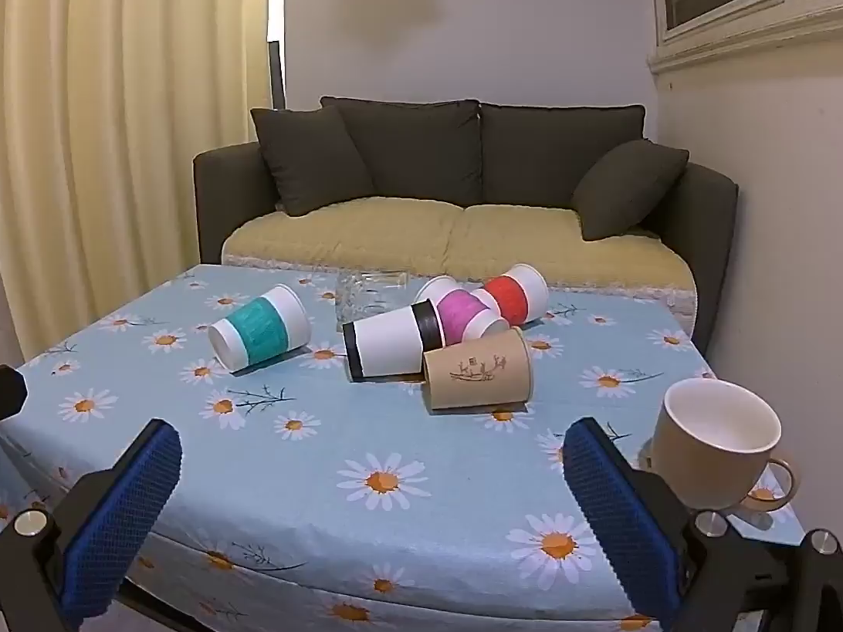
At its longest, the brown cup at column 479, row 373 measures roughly 3.5 inches.
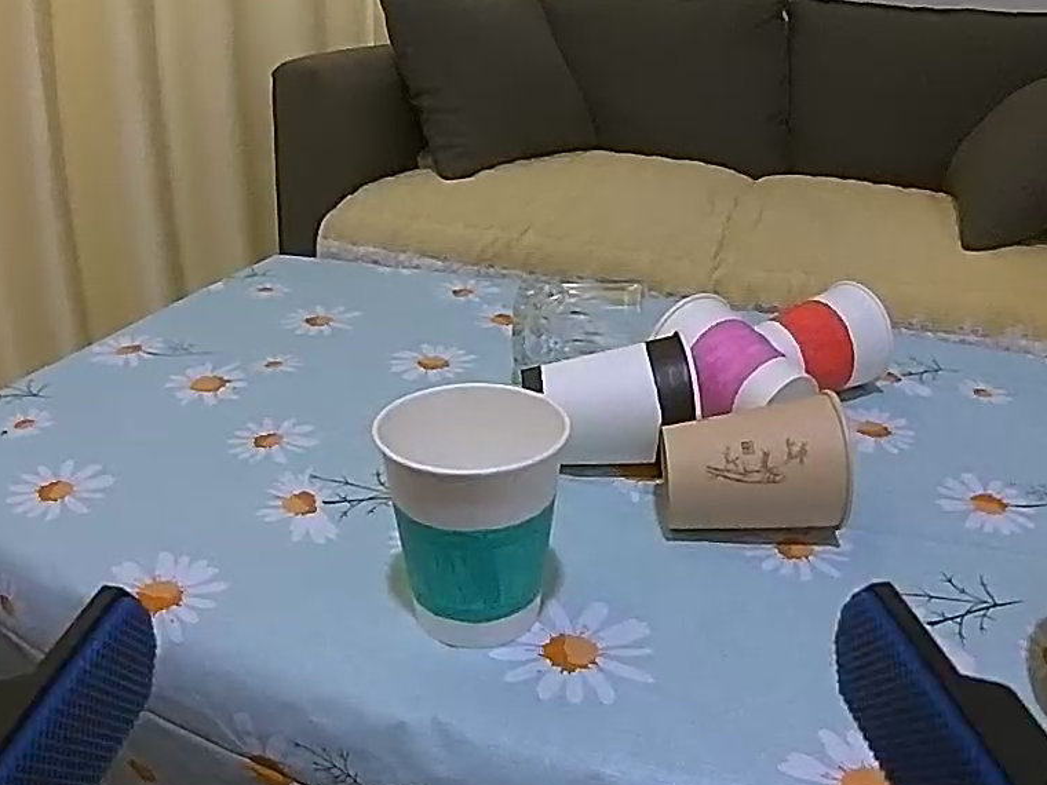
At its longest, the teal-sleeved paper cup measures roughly 4.2 inches.
